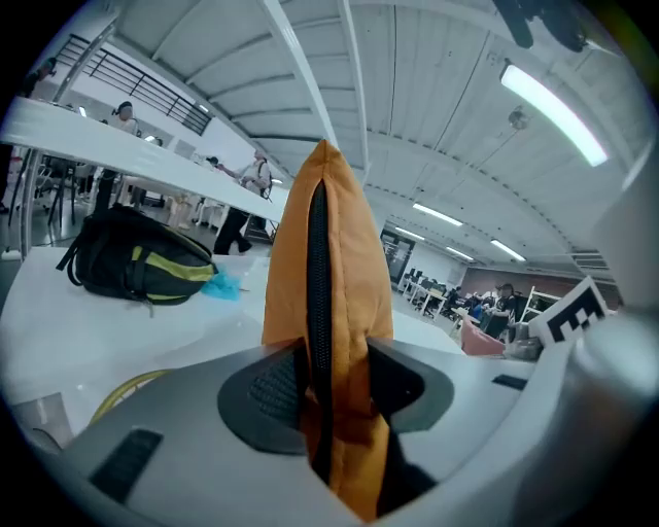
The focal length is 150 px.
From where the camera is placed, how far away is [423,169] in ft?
7.52

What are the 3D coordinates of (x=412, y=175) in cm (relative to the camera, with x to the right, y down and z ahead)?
(160.1, -173.0, 264.1)

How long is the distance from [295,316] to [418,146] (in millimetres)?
2792

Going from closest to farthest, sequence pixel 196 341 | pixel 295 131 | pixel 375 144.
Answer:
pixel 196 341, pixel 295 131, pixel 375 144

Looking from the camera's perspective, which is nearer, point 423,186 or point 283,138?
point 283,138

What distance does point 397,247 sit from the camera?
15.722ft

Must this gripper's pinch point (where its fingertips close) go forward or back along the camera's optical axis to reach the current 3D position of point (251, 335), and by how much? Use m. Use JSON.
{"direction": "forward", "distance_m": 0.243}

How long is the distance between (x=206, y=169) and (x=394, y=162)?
10.411 ft

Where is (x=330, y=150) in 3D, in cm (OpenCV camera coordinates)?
(-0.1, -8.6, 10.5)

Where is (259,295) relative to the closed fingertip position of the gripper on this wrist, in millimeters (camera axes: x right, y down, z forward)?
(-333, 99, 551)

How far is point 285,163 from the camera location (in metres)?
1.04

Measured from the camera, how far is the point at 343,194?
96 millimetres

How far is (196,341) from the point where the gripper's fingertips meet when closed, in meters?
0.47

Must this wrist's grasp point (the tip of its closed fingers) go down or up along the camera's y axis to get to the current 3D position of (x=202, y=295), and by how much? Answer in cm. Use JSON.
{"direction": "down", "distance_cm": 6.5}

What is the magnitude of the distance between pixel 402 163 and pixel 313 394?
3.29m

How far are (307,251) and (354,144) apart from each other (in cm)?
147.2

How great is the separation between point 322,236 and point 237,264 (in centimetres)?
103.0

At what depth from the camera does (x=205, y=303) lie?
42.7cm

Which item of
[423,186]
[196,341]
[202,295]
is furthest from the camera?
[423,186]

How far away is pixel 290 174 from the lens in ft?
4.14

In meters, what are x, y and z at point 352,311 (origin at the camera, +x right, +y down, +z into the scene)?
(0.011, 0.026, 0.081)

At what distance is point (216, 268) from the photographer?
46.0 cm

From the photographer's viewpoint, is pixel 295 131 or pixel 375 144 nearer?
pixel 295 131

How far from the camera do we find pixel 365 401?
0.241 feet

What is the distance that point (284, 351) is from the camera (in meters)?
0.07

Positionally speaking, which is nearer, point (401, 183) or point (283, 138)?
point (283, 138)

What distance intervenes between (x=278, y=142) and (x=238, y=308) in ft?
2.98
